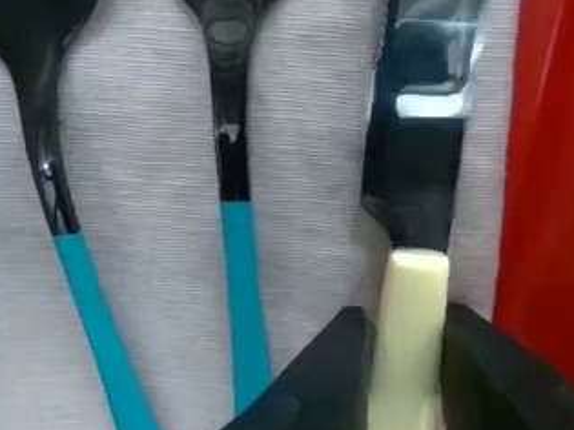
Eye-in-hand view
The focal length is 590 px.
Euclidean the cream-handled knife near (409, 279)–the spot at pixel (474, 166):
2 centimetres
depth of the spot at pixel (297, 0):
9 centimetres
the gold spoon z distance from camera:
No gold spoon visible
